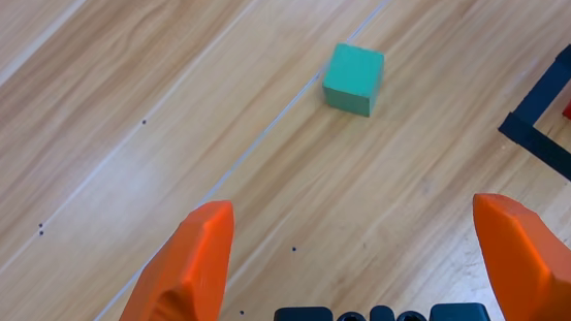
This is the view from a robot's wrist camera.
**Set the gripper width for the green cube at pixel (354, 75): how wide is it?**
43 millimetres

